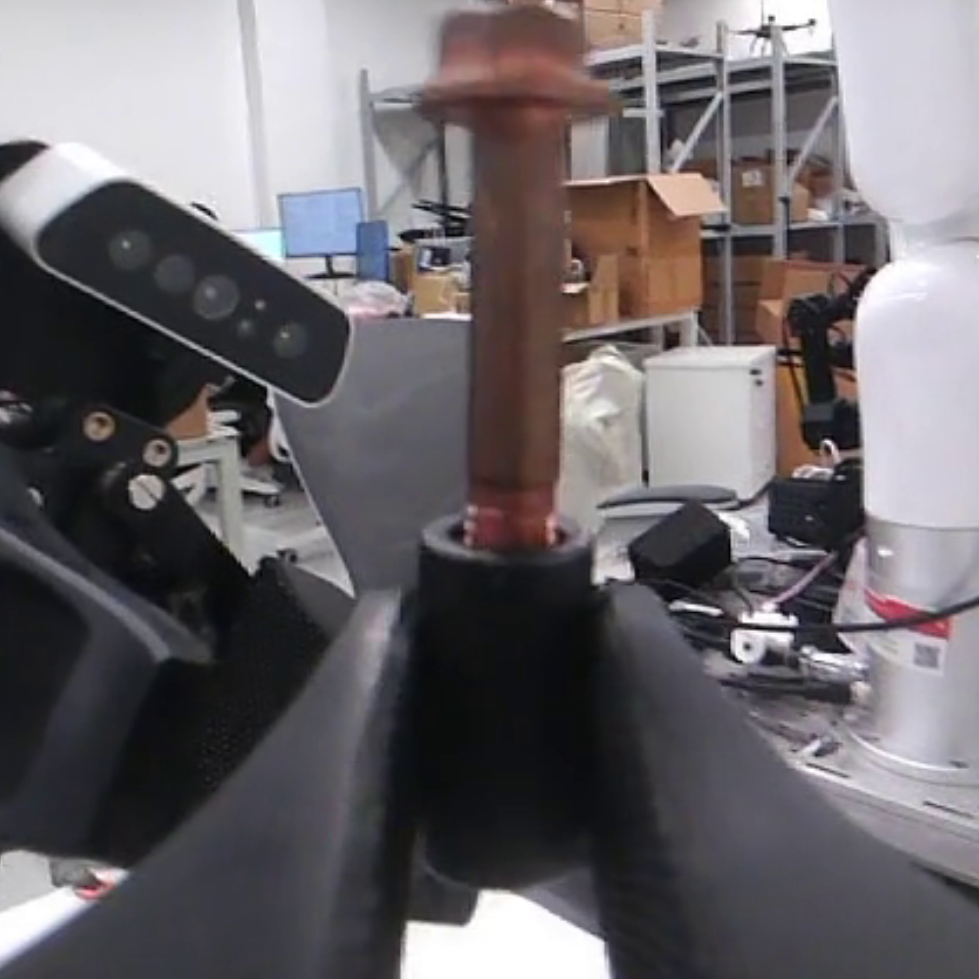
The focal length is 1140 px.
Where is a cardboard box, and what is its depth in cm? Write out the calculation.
Pixel: (640, 218)
Edge pixels: (642, 177), (651, 315)
Apparent size = sqrt((651 - 642)**2 + (315 - 177)**2) = 138 px
Actual size ~ 56.0 cm
Depth = focal length * actual size / apparent size = 1140 * 56.0 / 138 = 462.6 cm
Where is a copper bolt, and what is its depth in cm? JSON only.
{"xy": [509, 83], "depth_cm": 9.5}
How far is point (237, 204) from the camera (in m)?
5.185
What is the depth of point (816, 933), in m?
0.068
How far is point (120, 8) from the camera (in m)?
4.823
